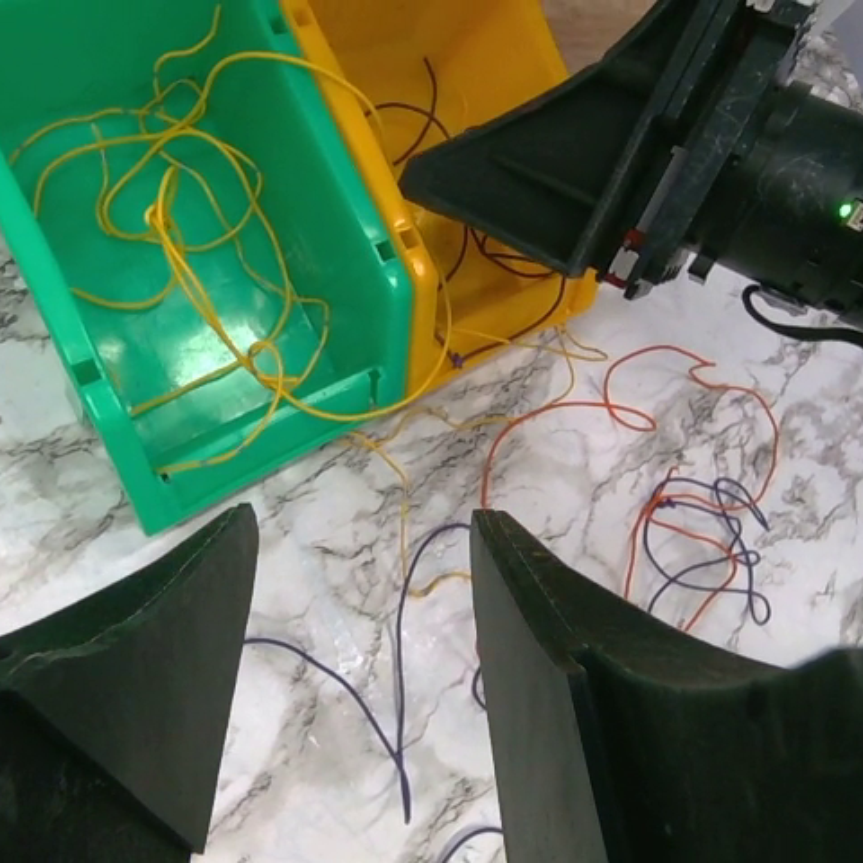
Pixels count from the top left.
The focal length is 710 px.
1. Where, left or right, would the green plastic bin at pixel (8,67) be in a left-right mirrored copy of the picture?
Right.
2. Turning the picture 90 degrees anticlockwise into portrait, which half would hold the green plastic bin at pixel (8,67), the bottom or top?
Bottom.
